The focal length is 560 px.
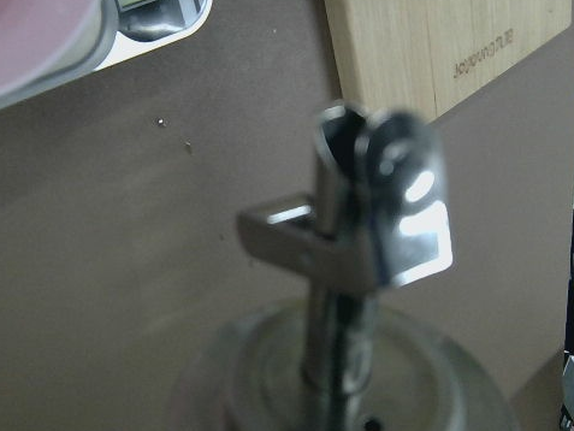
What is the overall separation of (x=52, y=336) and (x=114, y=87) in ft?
0.391

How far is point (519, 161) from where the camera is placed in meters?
0.501

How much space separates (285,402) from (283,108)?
0.631ft

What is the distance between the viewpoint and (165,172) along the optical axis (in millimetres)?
272

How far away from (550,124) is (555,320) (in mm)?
265

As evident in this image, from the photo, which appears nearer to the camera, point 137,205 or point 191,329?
point 137,205

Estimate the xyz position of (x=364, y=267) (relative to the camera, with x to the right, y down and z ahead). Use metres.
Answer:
(0.016, 0.011, 0.118)

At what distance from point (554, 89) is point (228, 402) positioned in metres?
0.462

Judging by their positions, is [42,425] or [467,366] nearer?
[467,366]

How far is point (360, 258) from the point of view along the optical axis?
4.61 inches

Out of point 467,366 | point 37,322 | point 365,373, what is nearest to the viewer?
point 365,373

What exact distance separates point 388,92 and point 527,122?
212 mm

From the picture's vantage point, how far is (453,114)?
0.416m

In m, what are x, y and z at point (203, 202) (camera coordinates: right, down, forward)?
(-0.044, -0.007, 0.292)

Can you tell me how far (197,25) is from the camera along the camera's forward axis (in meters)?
0.237

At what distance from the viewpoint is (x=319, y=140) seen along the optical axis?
0.116 m

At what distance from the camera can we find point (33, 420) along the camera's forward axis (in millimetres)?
261

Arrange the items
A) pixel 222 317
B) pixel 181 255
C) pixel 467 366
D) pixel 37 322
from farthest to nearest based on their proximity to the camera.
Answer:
1. pixel 222 317
2. pixel 181 255
3. pixel 37 322
4. pixel 467 366

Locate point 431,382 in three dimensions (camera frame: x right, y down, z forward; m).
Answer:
(0.042, 0.048, 0.163)

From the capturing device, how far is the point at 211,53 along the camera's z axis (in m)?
0.270

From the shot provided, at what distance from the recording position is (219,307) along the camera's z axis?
319 millimetres

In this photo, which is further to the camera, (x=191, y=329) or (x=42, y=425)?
(x=191, y=329)

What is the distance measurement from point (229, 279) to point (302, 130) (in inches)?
3.78
